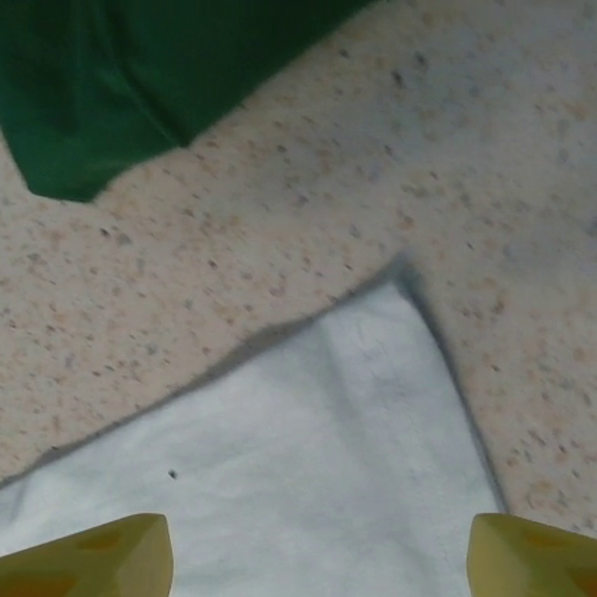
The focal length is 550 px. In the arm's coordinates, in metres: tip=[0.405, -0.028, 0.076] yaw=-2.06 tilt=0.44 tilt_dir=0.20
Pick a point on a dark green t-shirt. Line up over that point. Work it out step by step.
Dark green t-shirt: at (126, 79)
Going straight down, the gripper lands at: (384, 430)
Gap right in the image ≈ -0.058 m
Gap up in the image ≈ 0.092 m
Image right, in the arm's axes = (cos(yaw), sin(yaw)) = (cos(-2.06), sin(-2.06)) = (-0.470, -0.883)
Image up, in the arm's axes = (-sin(yaw), cos(yaw)) = (0.883, -0.470)
Move = gap right × image right + gap up × image up = -0.058 × (-0.470, -0.883) + 0.092 × (0.883, -0.470) = (0.108, 0.008) m
New position = tip + move = (0.405, -0.028) + (0.108, 0.008) = (0.513, -0.020) m
Length of the move = √(0.108² + 0.008²) = 0.108 m
Lined up before the move (within 0.02 m)? 0.108 ≥ 0.02, so no
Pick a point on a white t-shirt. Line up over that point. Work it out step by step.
White t-shirt: at (282, 485)
Going straight down, the gripper lands at: (384, 430)
Gap right in the image ≈ -0.031 m
Gap up in the image ≈ -0.020 m
Image right, in the arm's axes = (cos(yaw), sin(yaw)) = (cos(-2.06), sin(-2.06)) = (-0.470, -0.883)
Image up, in the arm's axes = (-sin(yaw), cos(yaw)) = (0.883, -0.470)
Move = gap right × image right + gap up × image up = -0.031 × (-0.470, -0.883) + (-0.020) × (0.883, -0.470) = (-0.003, 0.037) m
New position = tip + move = (0.405, -0.028) + (-0.003, 0.037) = (0.402, 0.009) m
Length of the move = √((-0.003)² + 0.037²) = 0.037 m
Lined up before the move (within 0.02 m)? 0.037 ≥ 0.02, so no
